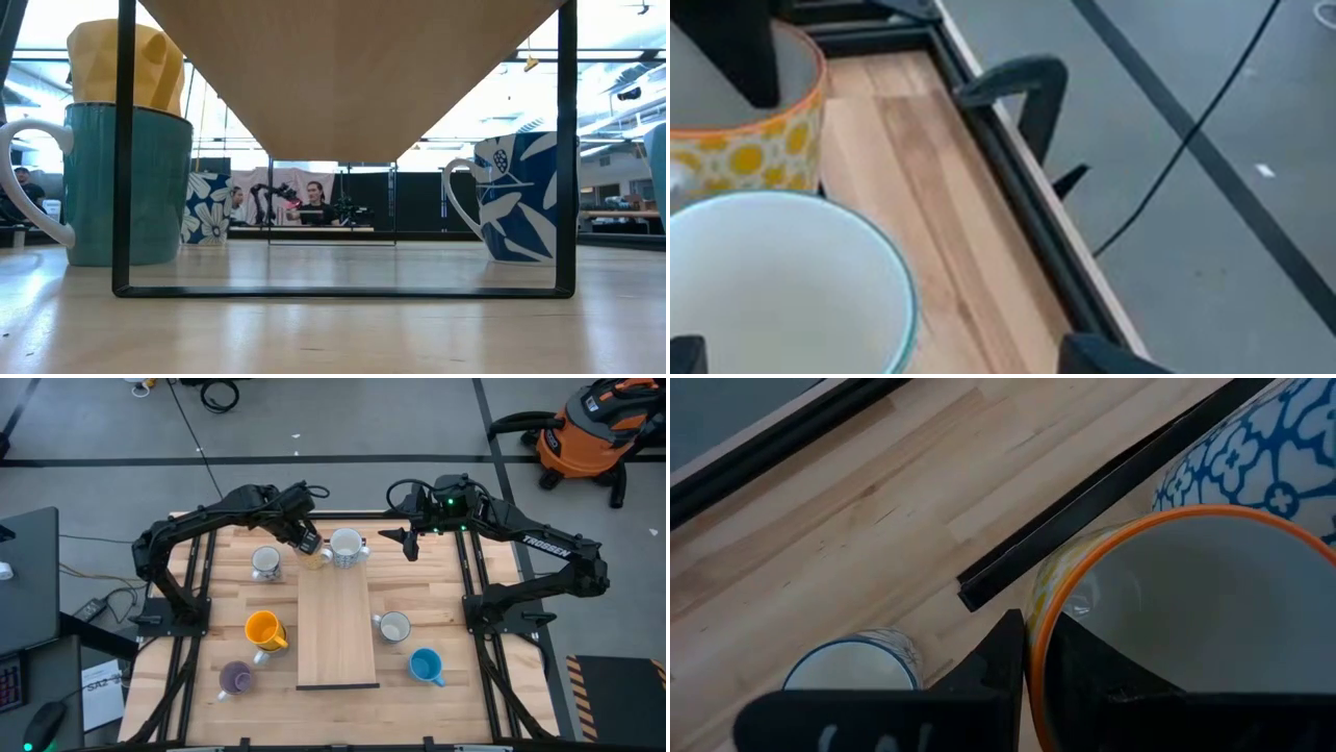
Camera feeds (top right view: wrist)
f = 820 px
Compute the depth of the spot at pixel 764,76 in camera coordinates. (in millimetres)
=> I'd say 296 millimetres.
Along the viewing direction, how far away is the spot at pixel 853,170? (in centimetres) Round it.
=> Approximately 64 centimetres.
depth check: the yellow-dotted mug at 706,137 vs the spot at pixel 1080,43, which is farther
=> Probably the spot at pixel 1080,43.
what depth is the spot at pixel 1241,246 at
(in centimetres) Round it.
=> I'd estimate 180 centimetres.
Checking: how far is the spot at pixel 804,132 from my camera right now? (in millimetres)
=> 278 millimetres from the camera.
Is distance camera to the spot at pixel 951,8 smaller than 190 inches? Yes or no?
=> yes
